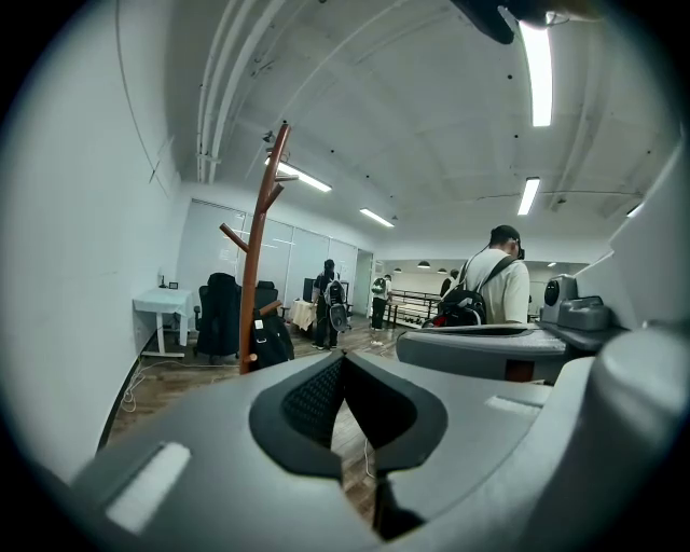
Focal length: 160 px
measured depth of the stand at (254, 248): 35 cm
point (459, 211) or point (332, 177) farther away: point (459, 211)
estimated 3D distance, the stand at (254, 248) to point (258, 153): 249 cm
viewer distance to point (292, 206): 335 cm
less depth (point (250, 273) vs point (385, 189)): point (250, 273)
direct distance point (459, 211)–point (253, 201): 505 cm
point (253, 201) observed depth: 275 cm
point (385, 189) → point (332, 177) length: 135 cm
